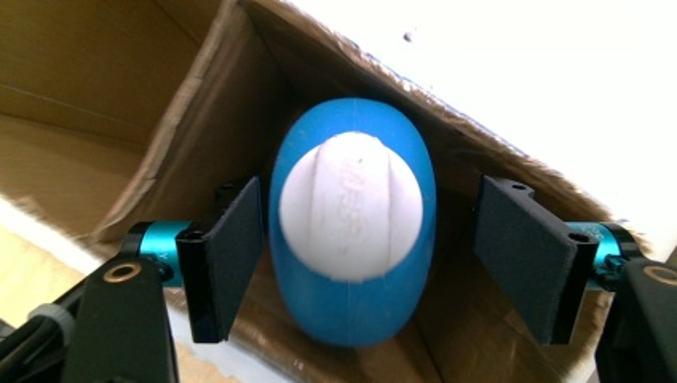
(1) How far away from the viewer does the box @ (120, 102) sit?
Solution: Looks like 23.0 centimeters.
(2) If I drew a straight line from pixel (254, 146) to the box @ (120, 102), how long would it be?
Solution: Around 10.0 centimeters.
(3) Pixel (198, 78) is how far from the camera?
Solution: Maybe 11.7 centimeters.
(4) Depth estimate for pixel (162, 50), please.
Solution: Somewhere near 23.6 centimeters.
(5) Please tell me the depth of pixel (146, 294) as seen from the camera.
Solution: Approximately 6.1 centimeters.
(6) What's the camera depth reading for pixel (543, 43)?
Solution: It's about 26.4 centimeters away.
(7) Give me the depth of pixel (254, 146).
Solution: About 21.4 centimeters from the camera.
